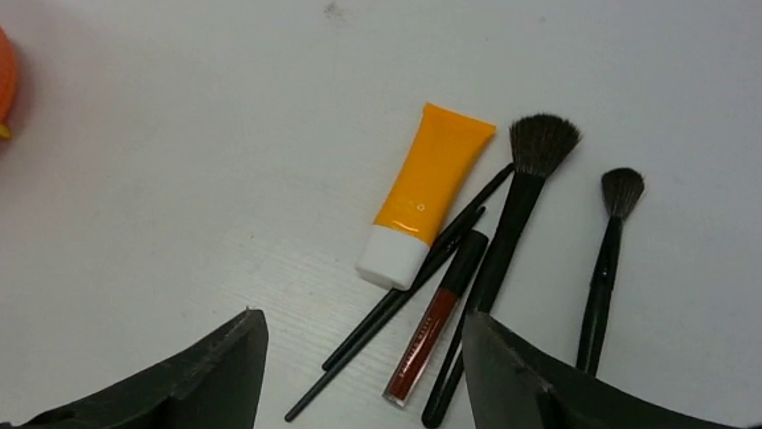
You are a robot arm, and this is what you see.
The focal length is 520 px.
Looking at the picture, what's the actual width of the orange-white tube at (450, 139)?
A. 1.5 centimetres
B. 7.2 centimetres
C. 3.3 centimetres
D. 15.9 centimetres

C

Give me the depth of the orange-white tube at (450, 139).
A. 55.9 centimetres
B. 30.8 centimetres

B

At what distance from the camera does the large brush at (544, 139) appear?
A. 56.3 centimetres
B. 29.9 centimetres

B

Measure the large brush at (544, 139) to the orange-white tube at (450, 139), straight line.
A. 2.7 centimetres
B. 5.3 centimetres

B

